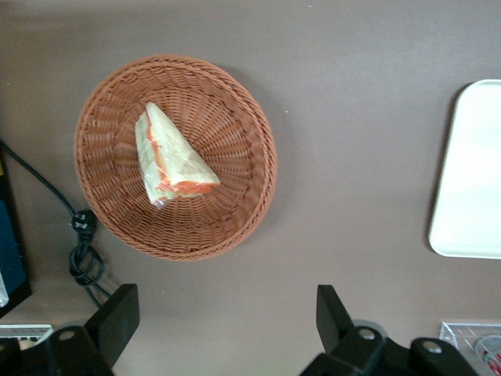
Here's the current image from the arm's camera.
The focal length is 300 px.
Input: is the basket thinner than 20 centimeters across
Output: Nope.
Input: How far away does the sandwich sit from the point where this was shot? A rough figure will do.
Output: 38 centimeters.
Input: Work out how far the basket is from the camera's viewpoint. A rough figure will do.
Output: 42 centimeters.
